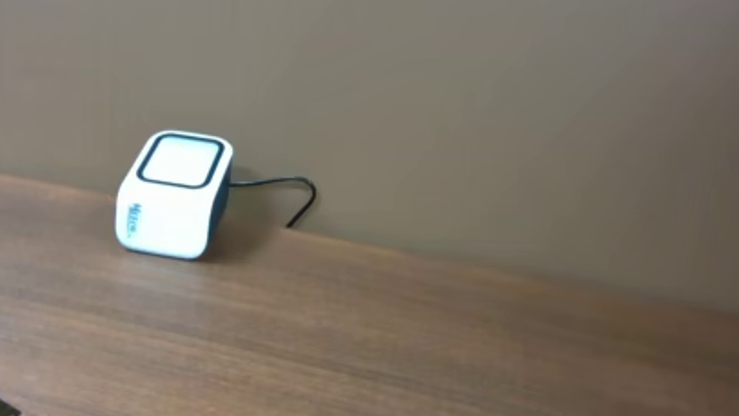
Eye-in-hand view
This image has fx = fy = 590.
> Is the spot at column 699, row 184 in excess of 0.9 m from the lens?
No.
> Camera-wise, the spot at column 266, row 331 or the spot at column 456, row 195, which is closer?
The spot at column 266, row 331.
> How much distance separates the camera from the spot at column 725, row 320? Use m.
0.611 m.
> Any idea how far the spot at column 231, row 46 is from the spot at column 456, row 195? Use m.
0.278 m.
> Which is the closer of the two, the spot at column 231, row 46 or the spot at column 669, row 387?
The spot at column 669, row 387.
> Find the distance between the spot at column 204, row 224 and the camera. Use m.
0.523 m.
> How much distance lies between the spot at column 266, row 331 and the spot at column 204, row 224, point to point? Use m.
0.129 m.
